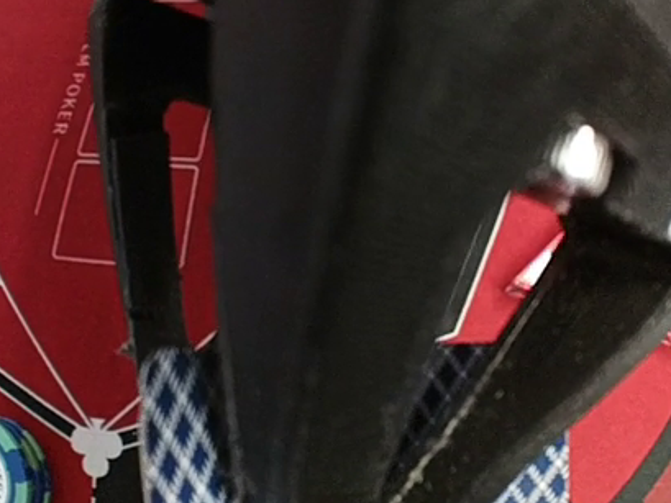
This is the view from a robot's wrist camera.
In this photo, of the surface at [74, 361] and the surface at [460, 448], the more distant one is the surface at [74, 361].
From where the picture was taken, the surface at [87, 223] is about 169 millimeters away.
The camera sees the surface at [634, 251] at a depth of 52 millimeters.
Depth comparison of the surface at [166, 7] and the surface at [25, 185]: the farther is the surface at [25, 185].
